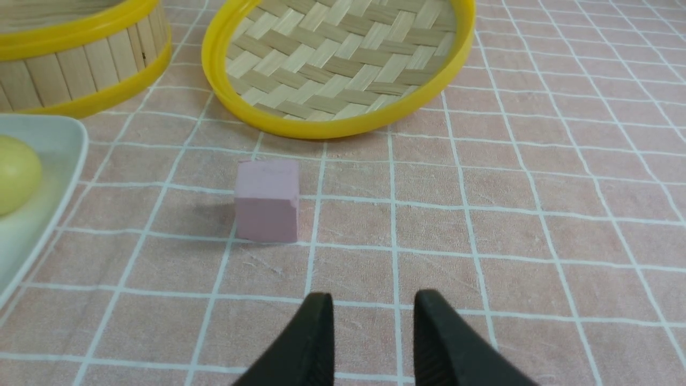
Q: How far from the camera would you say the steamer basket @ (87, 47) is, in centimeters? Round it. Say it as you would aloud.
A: Thirty-four centimetres.
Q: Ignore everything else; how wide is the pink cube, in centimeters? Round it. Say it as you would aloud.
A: Three centimetres.
